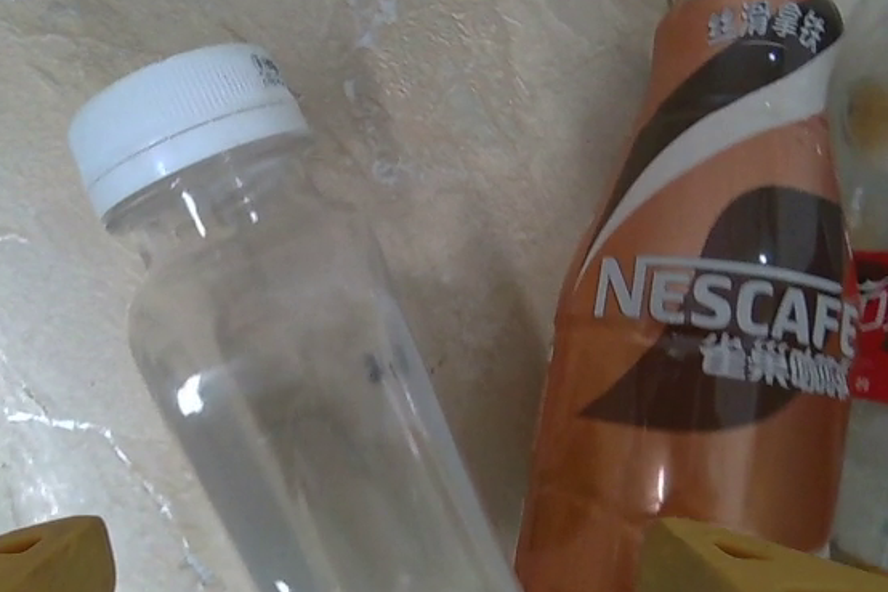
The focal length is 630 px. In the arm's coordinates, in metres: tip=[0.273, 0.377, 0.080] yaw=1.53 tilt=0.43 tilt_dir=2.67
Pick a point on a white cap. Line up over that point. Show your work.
White cap: pixel (199, 105)
Spot straight below the gripper: (329, 434)
Gap right in the image ≈ -0.025 m
Gap up in the image ≈ 0.066 m
Image right, in the arm's axes = (cos(yaw), sin(yaw)) = (cos(1.53), sin(1.53)) = (0.041, 0.999)
Image up, in the arm's axes = (-sin(yaw), cos(yaw)) = (-0.999, 0.041)
Move = gap right × image right + gap up × image up = -0.025 × (0.041, 0.999) + 0.066 × (-0.999, 0.041) = (-0.067, -0.022) m
Goal = tip + move = (0.273, 0.377) + (-0.067, -0.022) = (0.206, 0.355) m
Distance to move = √((-0.067)² + (-0.022)²) = 0.071 m
Lined up before moving (within 0.02 m)? 0.071 ≥ 0.02, so no
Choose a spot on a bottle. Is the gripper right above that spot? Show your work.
Bottle: pixel (698, 398)
Spot straight below the gripper: (329, 434)
Gap right in the image ≈ 0.058 m
Gap up in the image ≈ 0.017 m
Image right, in the arm's axes = (cos(yaw), sin(yaw)) = (cos(1.53), sin(1.53)) = (0.041, 0.999)
Image up, in the arm's axes = (-sin(yaw), cos(yaw)) = (-0.999, 0.041)
Move = gap right × image right + gap up × image up = 0.058 × (0.041, 0.999) + 0.017 × (-0.999, 0.041) = (-0.015, 0.059) m
Goal = tip + move = (0.273, 0.377) + (-0.015, 0.059) = (0.258, 0.436) m
Distance to move = √((-0.015)² + 0.059²) = 0.061 m
Lined up (within 0.02 m)? 0.061 ≥ 0.02, so no
